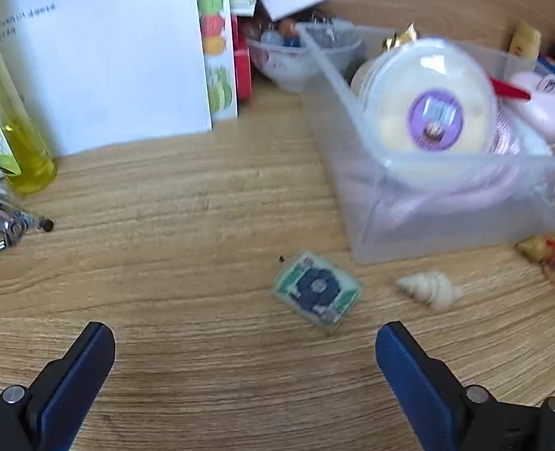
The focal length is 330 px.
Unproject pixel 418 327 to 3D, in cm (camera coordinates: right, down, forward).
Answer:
(6.9, 4.8, 14.2)

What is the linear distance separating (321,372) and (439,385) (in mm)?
66

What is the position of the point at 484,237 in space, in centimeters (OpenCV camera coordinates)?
(12.1, 0.6, 16.3)

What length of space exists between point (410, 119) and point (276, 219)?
9.1cm

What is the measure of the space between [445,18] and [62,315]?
462 millimetres

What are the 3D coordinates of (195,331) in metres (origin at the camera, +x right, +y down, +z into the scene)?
(-0.037, 0.048, 0.139)

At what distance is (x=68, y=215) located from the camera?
0.182 meters

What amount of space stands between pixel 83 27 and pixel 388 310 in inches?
9.66

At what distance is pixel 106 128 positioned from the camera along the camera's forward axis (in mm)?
218

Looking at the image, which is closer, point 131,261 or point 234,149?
point 131,261

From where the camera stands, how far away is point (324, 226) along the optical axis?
180 millimetres

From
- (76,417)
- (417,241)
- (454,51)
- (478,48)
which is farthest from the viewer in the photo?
(478,48)

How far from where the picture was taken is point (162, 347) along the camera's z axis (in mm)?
133

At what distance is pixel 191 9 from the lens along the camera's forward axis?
0.547ft

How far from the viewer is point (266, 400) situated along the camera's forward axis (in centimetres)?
12.0

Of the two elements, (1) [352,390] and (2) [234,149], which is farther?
(2) [234,149]

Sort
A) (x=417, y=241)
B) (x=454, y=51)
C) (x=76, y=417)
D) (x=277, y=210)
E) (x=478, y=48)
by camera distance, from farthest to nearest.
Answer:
(x=478, y=48), (x=277, y=210), (x=417, y=241), (x=454, y=51), (x=76, y=417)

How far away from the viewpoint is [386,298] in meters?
0.153

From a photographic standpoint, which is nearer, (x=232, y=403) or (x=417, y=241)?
(x=232, y=403)

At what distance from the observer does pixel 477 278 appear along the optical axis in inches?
6.30

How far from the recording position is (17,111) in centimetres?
16.3

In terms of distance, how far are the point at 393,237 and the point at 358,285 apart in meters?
0.028

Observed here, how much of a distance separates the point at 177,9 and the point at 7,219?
0.176m
